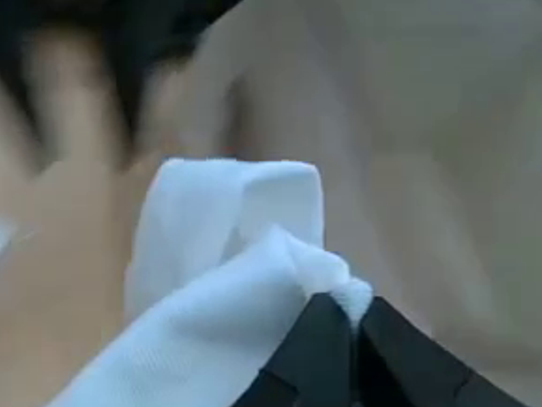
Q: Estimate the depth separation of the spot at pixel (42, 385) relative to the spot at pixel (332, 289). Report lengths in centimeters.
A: 21.6
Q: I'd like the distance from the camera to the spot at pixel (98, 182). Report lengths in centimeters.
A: 42.2
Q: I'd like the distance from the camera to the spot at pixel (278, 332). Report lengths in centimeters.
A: 10.6
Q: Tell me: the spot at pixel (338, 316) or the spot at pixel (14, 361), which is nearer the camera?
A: spot at pixel (338, 316)
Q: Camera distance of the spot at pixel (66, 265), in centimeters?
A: 37.3
